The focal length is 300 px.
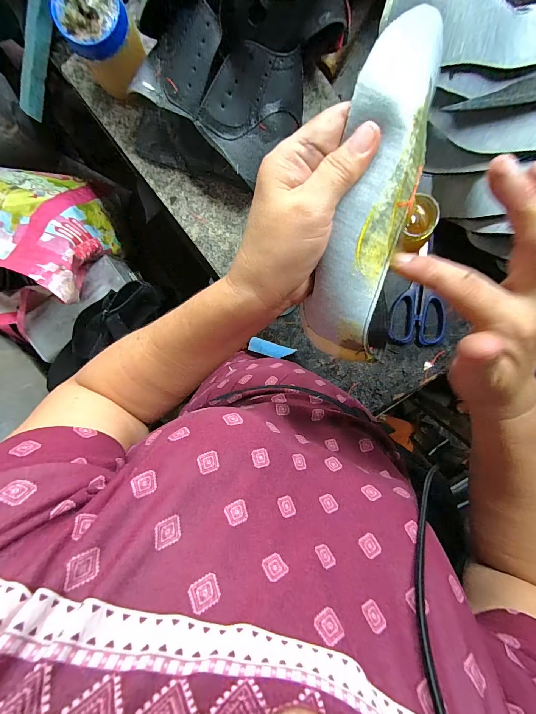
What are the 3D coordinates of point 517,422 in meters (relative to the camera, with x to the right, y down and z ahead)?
(0.181, 0.048, 0.215)

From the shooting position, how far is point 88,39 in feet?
1.048

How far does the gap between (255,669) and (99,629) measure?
2.51 inches

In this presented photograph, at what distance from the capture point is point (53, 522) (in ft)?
0.482

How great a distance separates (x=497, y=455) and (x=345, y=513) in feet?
0.425

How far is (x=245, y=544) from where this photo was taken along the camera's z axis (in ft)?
0.538

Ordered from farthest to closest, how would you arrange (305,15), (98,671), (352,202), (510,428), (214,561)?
(305,15) > (510,428) > (352,202) > (214,561) > (98,671)

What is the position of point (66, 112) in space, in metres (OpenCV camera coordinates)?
(-0.443, -0.539, 0.658)

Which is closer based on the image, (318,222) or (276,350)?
(318,222)

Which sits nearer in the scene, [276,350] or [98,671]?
[98,671]

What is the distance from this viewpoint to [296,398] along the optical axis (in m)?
0.331

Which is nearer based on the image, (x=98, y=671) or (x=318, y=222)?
(x=98, y=671)

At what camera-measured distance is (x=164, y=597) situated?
0.132 meters

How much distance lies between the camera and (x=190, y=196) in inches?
16.49

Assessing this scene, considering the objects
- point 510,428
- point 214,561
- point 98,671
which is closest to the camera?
point 98,671

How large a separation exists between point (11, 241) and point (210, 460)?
57.7cm

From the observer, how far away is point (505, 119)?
0.307 m

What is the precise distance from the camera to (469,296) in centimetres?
16.7

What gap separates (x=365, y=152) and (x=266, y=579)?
0.759 feet

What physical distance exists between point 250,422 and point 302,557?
0.092m

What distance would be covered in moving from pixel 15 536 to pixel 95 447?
70 millimetres

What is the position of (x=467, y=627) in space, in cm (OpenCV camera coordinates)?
(11.7, 15.9, 17.6)

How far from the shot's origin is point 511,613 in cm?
22.4
